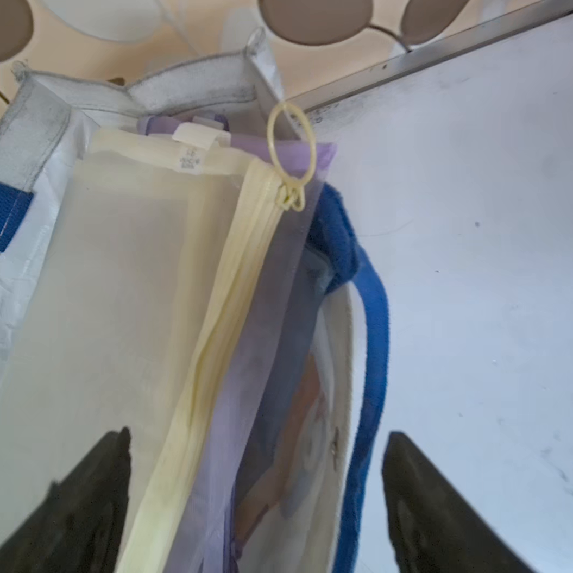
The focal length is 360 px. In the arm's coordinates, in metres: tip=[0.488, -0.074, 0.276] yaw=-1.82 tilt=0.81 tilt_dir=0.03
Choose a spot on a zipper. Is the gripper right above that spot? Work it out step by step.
Zipper: at (220, 289)
Where the gripper would land: (336, 389)
Offset right in the picture ≈ -0.022 m
Offset up in the picture ≈ 0.047 m
Picture right, in the arm's axes = (cos(yaw), sin(yaw)) = (cos(-1.82), sin(-1.82)) = (-0.247, -0.969)
Picture up, in the arm's axes = (-sin(yaw), cos(yaw)) = (0.969, -0.247)
Move = offset right * picture right + offset up * picture up = -0.022 * (-0.247, -0.969) + 0.047 * (0.969, -0.247) = (0.051, 0.010) m
Target = tip + move = (0.488, -0.074) + (0.051, 0.010) = (0.539, -0.064) m
Length of the move = sqrt(0.051^2 + 0.010^2) = 0.052 m
Lined up (within 0.02 m)? 0.052 >= 0.02, so no
